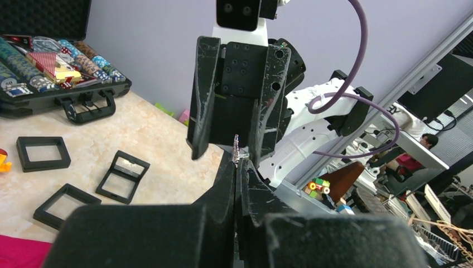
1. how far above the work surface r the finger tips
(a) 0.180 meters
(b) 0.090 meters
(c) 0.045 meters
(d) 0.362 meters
d
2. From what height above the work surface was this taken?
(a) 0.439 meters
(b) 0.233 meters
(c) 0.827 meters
a
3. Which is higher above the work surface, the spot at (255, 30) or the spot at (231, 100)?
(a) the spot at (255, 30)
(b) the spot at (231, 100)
a
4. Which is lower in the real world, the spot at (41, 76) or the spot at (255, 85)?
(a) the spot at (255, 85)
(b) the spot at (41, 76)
b
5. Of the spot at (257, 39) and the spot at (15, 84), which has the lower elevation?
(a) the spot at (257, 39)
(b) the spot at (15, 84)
b
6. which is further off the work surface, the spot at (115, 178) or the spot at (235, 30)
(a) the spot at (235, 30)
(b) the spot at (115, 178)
a
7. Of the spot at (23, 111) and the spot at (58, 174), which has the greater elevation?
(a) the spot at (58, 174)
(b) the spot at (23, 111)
b
